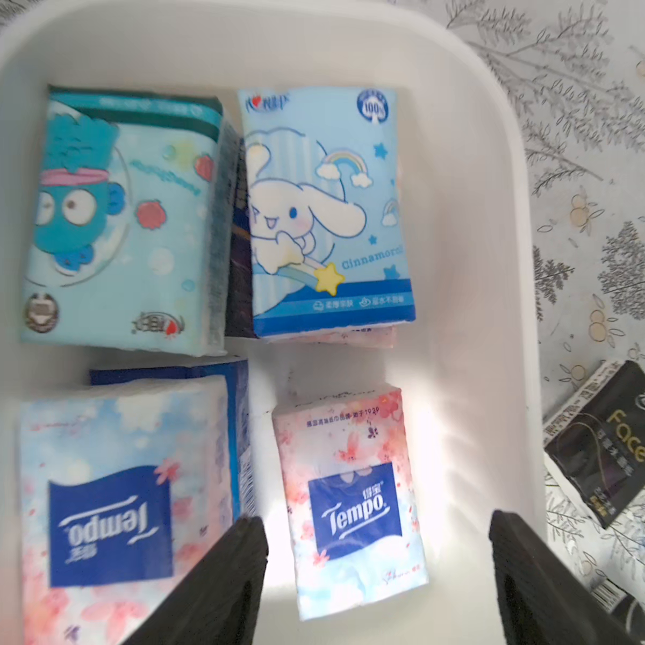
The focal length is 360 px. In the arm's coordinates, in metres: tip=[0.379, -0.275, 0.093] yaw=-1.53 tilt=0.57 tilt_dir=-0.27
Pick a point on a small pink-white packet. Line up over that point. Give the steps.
Small pink-white packet: at (351, 502)
Where the gripper would land: (349, 475)
Error right in the image ≈ 0.001 m
Error up in the image ≈ -0.010 m
Image right, in the arm's axes = (cos(yaw), sin(yaw)) = (cos(-1.53), sin(-1.53)) = (0.041, -0.999)
Image up, in the arm's axes = (-sin(yaw), cos(yaw)) = (0.999, 0.041)
Move = error right · image right + error up · image up = 0.001 · (0.041, -0.999) + (-0.010) · (0.999, 0.041) = (-0.010, -0.001) m
Target = tip + move = (0.379, -0.275) + (-0.010, -0.001) = (0.369, -0.276) m
Distance to move = √((-0.010)² + (-0.001)²) = 0.010 m
Already lined up (within 0.02 m)? 0.010 < 0.02, so yes
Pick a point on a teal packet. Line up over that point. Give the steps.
Teal packet: at (117, 223)
Where the gripper would land: (349, 475)
Error right in the image ≈ -0.070 m
Error up in the image ≈ 0.077 m
Image right, in the arm's axes = (cos(yaw), sin(yaw)) = (cos(-1.53), sin(-1.53)) = (0.041, -0.999)
Image up, in the arm's axes = (-sin(yaw), cos(yaw)) = (0.999, 0.041)
Move = error right · image right + error up · image up = -0.070 · (0.041, -0.999) + 0.077 · (0.999, 0.041) = (0.074, 0.073) m
Target = tip + move = (0.379, -0.275) + (0.074, 0.073) = (0.453, -0.202) m
Distance to move = √(0.074² + 0.073²) = 0.104 m
Already lined up (within 0.02 m)? 0.104 ≥ 0.02, so no
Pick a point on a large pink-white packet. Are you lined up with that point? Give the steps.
Large pink-white packet: at (111, 502)
Where the gripper would land: (349, 475)
Error right in the image ≈ -0.070 m
Error up in the image ≈ 0.004 m
Image right, in the arm's axes = (cos(yaw), sin(yaw)) = (cos(-1.53), sin(-1.53)) = (0.041, -0.999)
Image up, in the arm's axes = (-sin(yaw), cos(yaw)) = (0.999, 0.041)
Move = error right · image right + error up · image up = -0.070 · (0.041, -0.999) + 0.004 · (0.999, 0.041) = (0.001, 0.070) m
Target = tip + move = (0.379, -0.275) + (0.001, 0.070) = (0.380, -0.205) m
Distance to move = √(0.001² + 0.070²) = 0.070 m
Lined up (within 0.02 m)? 0.070 ≥ 0.02, so no
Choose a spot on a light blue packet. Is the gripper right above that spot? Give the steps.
Light blue packet: at (324, 212)
Where the gripper would land: (349, 475)
Error right in the image ≈ -0.012 m
Error up in the image ≈ 0.083 m
Image right, in the arm's axes = (cos(yaw), sin(yaw)) = (cos(-1.53), sin(-1.53)) = (0.041, -0.999)
Image up, in the arm's axes = (-sin(yaw), cos(yaw)) = (0.999, 0.041)
Move = error right · image right + error up · image up = -0.012 · (0.041, -0.999) + 0.083 · (0.999, 0.041) = (0.082, 0.015) m
Target = tip + move = (0.379, -0.275) + (0.082, 0.015) = (0.461, -0.260) m
Distance to move = √(0.082² + 0.015²) = 0.083 m
Lined up (within 0.02 m)? 0.083 ≥ 0.02, so no
